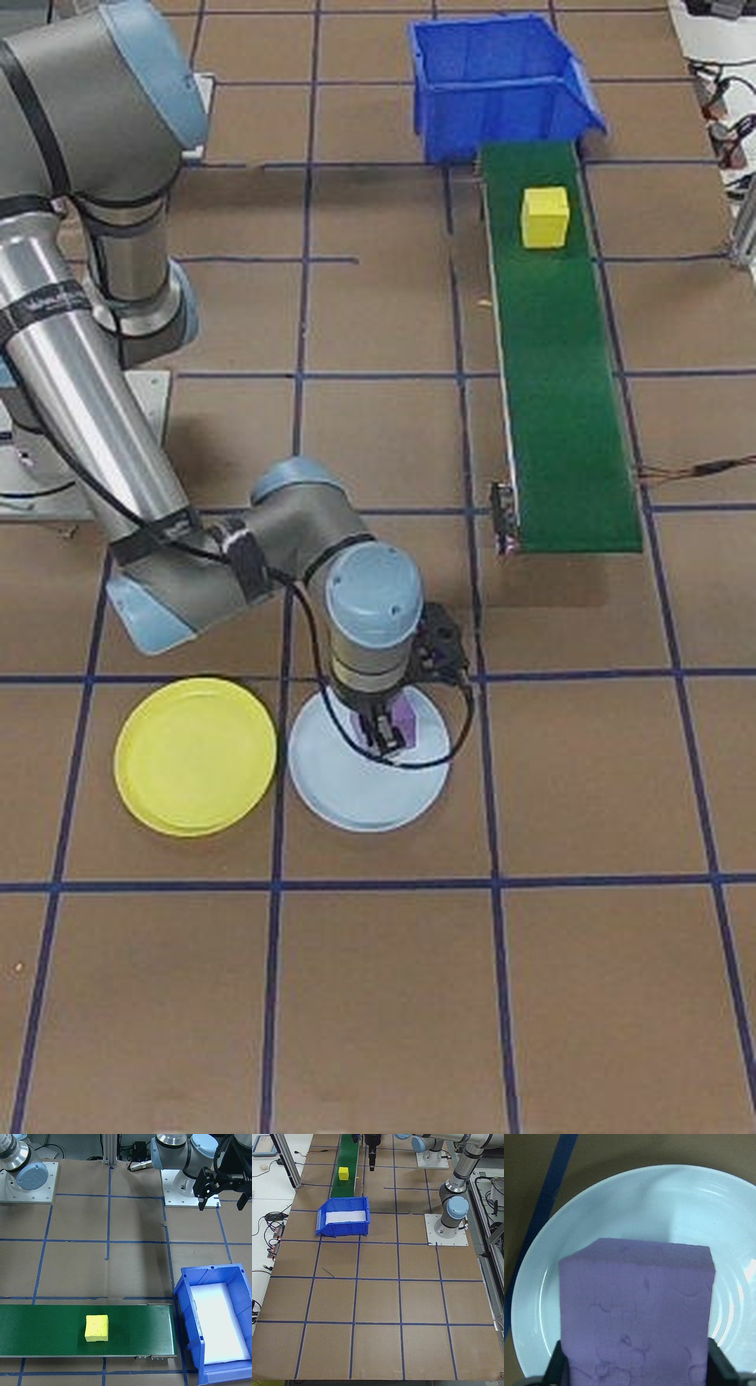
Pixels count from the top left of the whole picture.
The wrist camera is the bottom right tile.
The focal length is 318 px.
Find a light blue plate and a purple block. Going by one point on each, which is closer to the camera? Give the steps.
Light blue plate: pixel (753, 1247), depth ~ 21.4 cm
Purple block: pixel (636, 1315), depth ~ 12.8 cm
Depths: 12.8 < 21.4
Closer: purple block
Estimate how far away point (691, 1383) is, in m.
0.130
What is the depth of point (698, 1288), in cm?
12.2
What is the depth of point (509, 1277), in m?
0.225
